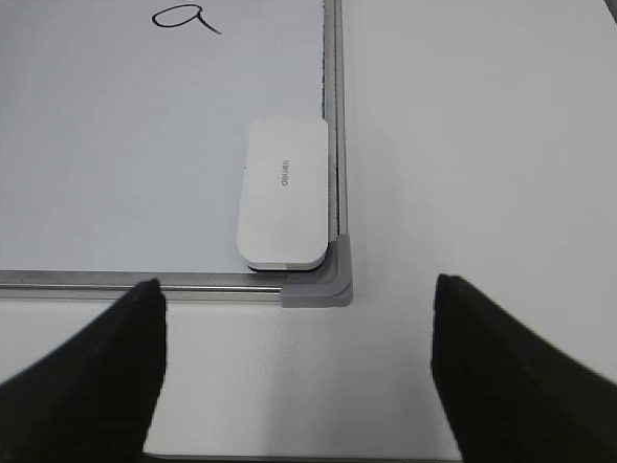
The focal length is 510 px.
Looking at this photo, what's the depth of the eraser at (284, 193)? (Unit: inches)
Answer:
It's about 13.8 in away.
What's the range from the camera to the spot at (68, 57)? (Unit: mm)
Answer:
Around 479 mm.
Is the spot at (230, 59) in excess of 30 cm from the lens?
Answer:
Yep.
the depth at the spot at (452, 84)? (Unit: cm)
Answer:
The spot at (452, 84) sits about 45.3 cm away.
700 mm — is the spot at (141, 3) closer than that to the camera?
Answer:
Yep.
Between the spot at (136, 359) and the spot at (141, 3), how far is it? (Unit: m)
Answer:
It's about 0.512 m.
